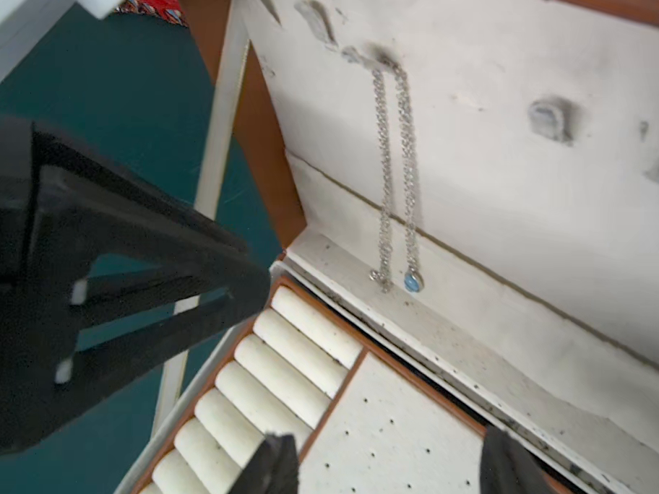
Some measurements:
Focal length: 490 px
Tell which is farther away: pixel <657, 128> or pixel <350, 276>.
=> Pixel <350, 276>
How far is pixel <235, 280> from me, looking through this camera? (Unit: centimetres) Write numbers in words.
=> Sixteen centimetres
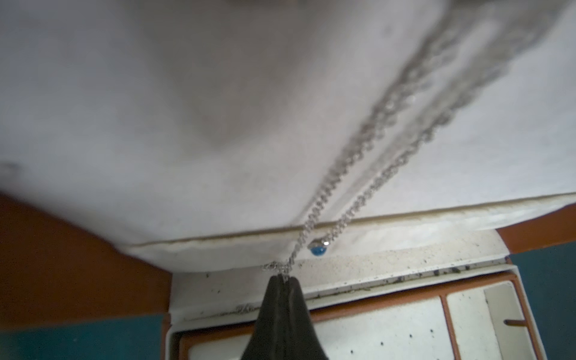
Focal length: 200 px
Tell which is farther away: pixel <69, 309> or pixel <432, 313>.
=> Pixel <432, 313>
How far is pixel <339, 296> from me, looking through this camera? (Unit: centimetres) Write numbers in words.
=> Twelve centimetres
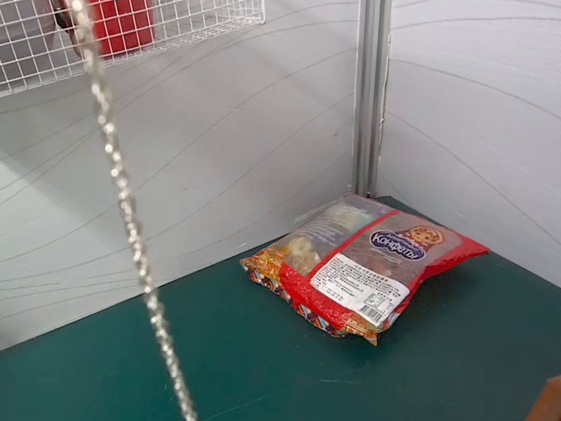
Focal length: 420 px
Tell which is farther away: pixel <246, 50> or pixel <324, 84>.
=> Pixel <324, 84>
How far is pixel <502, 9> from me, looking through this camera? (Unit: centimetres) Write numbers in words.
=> Fifty-nine centimetres
